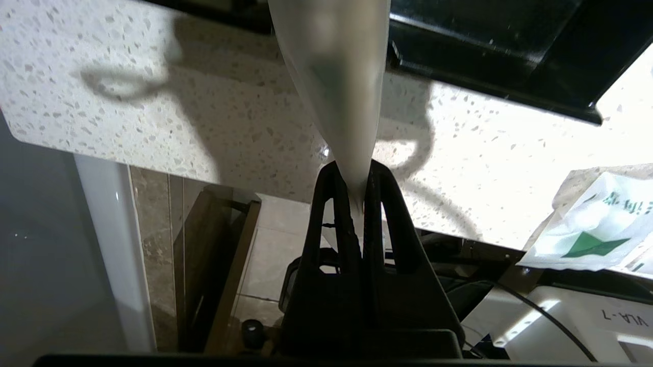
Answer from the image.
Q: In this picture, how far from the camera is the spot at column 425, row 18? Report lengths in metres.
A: Approx. 0.147 m.
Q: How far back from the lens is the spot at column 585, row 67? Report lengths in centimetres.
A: Approx. 13.1 cm.
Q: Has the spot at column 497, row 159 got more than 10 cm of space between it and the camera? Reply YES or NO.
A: YES.
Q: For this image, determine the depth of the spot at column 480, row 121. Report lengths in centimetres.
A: Approx. 17.9 cm.
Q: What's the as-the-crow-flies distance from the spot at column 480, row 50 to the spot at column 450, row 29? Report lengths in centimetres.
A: Approx. 1.7 cm.
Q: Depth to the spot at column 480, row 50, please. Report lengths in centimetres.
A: Approx. 15.1 cm.
